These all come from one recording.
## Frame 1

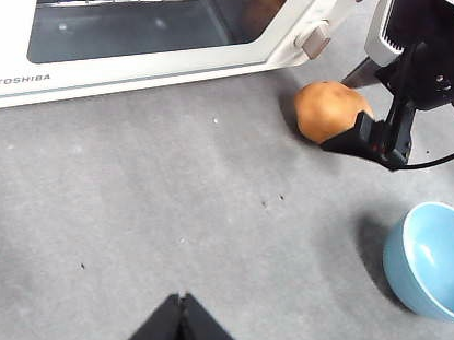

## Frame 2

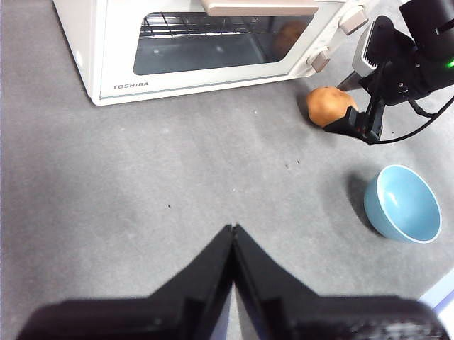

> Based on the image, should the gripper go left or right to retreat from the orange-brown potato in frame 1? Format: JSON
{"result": "left"}
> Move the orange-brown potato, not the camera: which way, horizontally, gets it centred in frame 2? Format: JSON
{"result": "left"}
